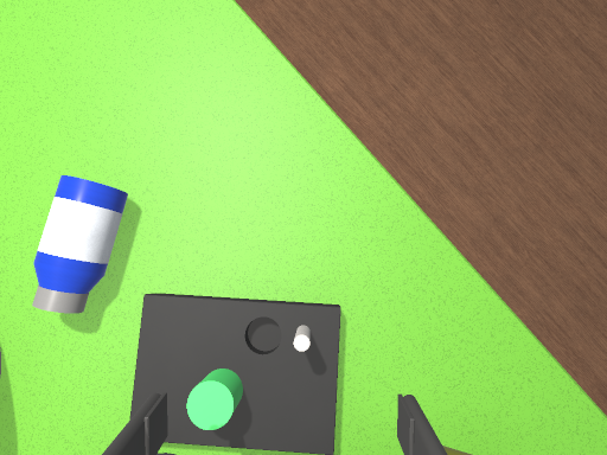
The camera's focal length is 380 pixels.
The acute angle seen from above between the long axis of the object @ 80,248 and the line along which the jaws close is 77°.
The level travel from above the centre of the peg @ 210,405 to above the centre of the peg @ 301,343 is 64 millimetres.
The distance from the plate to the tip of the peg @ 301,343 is 41 millimetres.
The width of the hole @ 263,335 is 24 millimetres.
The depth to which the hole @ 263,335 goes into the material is 12 millimetres.
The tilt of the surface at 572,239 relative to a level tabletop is 0°.
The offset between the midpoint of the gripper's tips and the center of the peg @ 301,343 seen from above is 24 millimetres.
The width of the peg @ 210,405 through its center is 27 millimetres.
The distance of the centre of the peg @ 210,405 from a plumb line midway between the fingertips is 47 millimetres.
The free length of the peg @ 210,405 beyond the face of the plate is 29 millimetres.
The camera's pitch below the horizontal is 82°.
